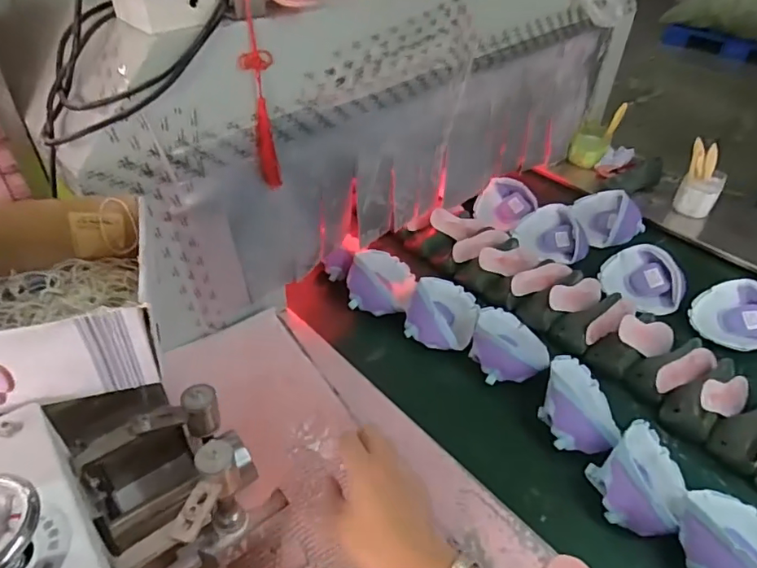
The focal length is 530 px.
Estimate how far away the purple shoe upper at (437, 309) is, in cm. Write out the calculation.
Edge pixels: (408, 305), (475, 325)
Actual span ≈ 12.1 cm
Span in the image = √((475 - 408)² + (325 - 305)²) = 70 px
Depth = focal length × actual span / span in the image = 530 × 12.1 / 70 = 91.6 cm
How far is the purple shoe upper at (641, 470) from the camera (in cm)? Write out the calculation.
Edge pixels: (619, 440), (676, 531)
Actual span ≈ 14.0 cm
Span in the image = √((676 - 619)² + (531 - 440)²) = 107 px
Depth = focal length × actual span / span in the image = 530 × 14.0 / 107 = 69.3 cm
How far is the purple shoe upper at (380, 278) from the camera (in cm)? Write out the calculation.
Edge pixels: (346, 282), (415, 282)
Actual span ≈ 12.7 cm
Span in the image = 415 - 346 = 69 px
Depth = focal length × actual span / span in the image = 530 × 12.7 / 69 = 97.6 cm
